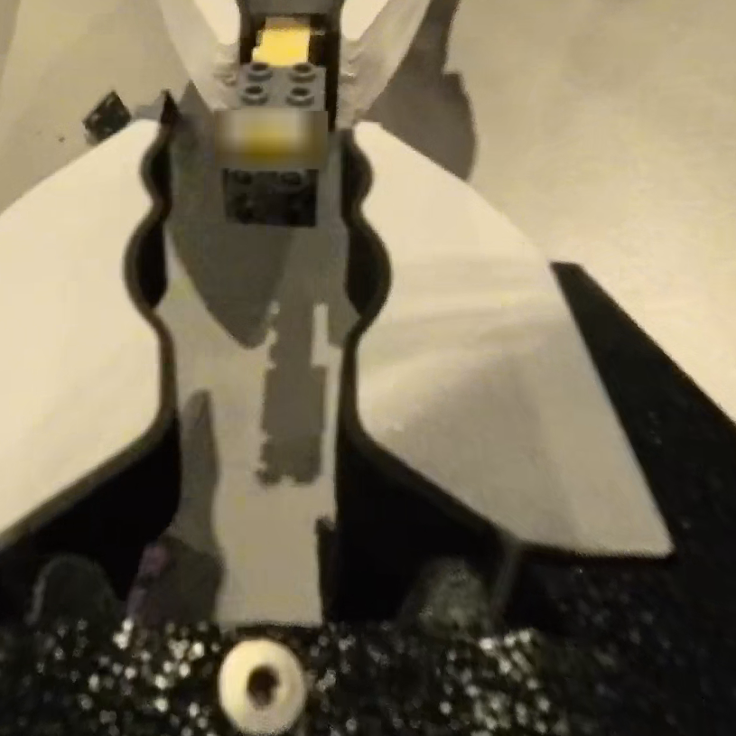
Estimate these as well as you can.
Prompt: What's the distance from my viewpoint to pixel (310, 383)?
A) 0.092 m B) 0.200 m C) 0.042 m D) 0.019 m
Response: B

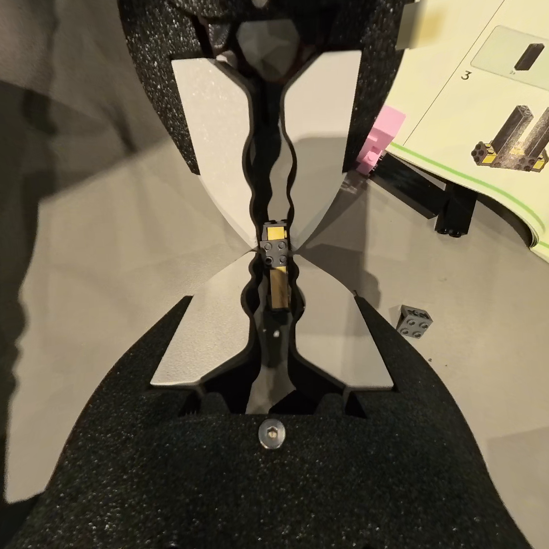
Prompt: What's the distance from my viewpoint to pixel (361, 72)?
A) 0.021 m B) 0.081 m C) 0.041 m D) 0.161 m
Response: B

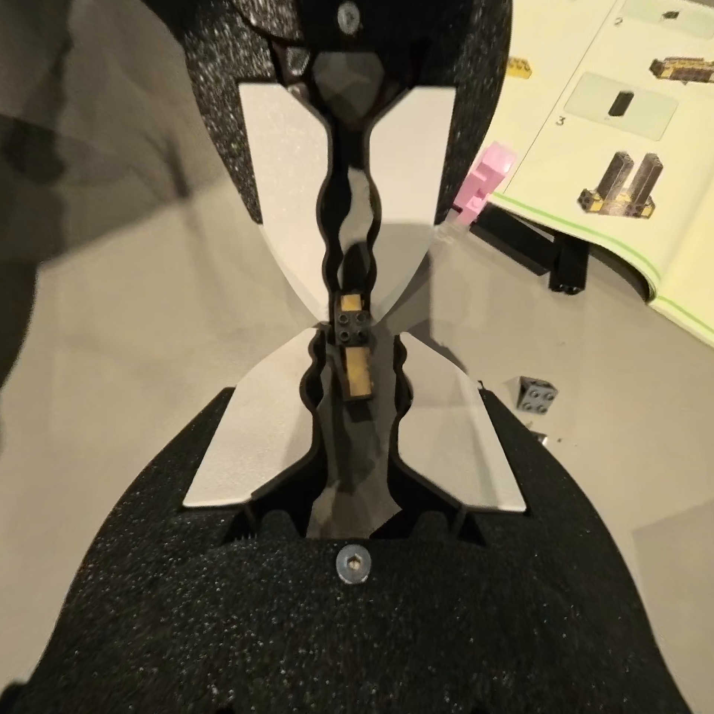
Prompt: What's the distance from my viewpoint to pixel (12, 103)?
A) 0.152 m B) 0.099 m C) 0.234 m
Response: A

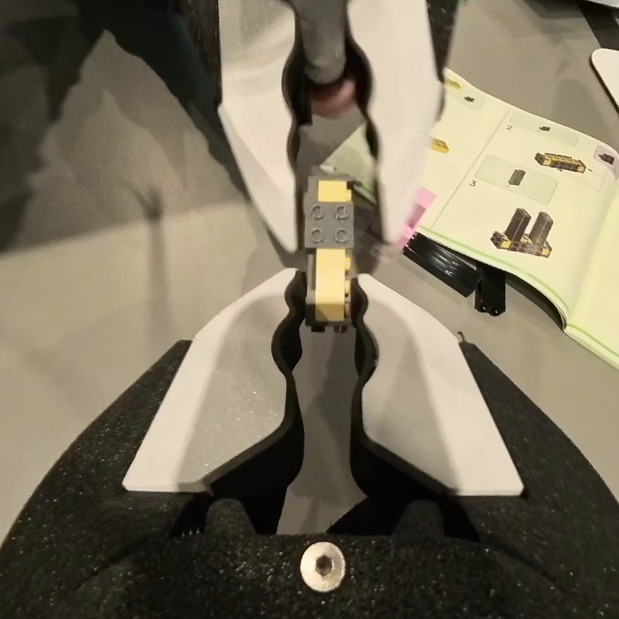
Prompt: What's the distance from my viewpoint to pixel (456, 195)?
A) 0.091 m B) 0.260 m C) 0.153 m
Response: B

